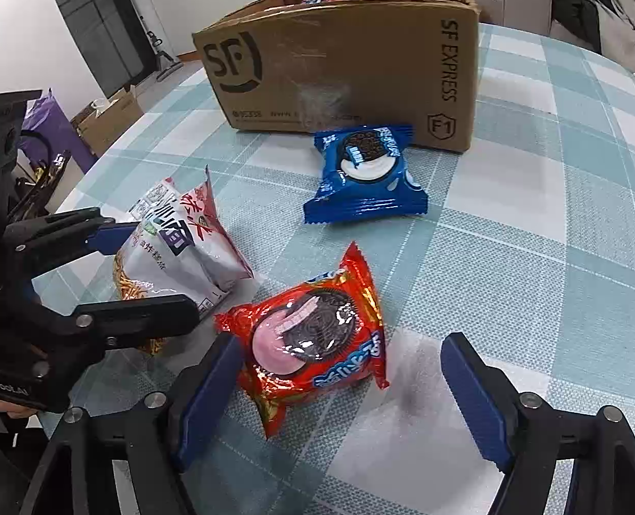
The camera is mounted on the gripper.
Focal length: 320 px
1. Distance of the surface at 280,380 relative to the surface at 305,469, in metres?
0.04
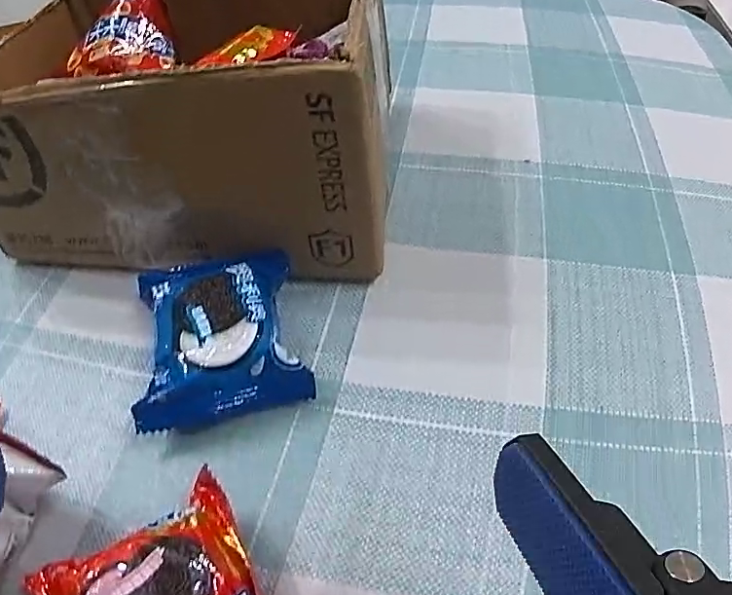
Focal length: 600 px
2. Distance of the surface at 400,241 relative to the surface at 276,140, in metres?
0.09
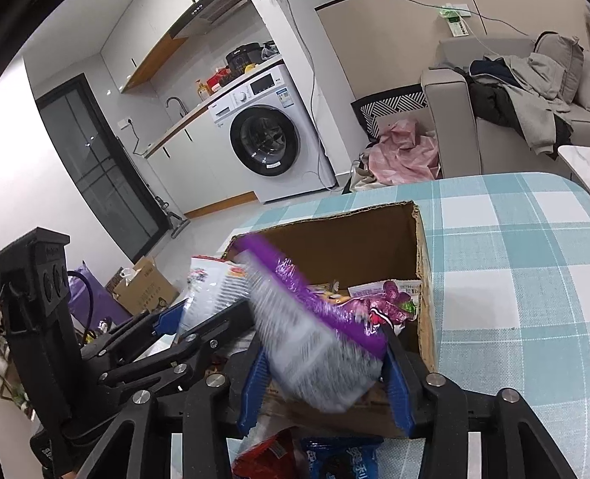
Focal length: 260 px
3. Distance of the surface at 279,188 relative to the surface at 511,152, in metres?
1.42
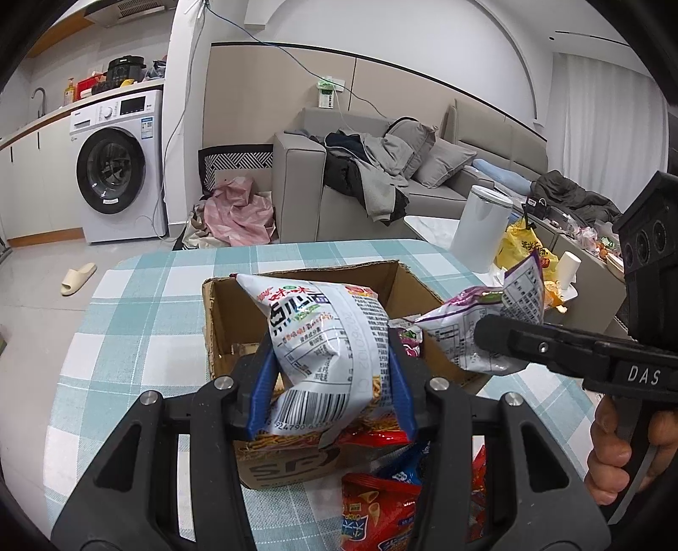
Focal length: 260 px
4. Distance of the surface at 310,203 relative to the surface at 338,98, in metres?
1.02
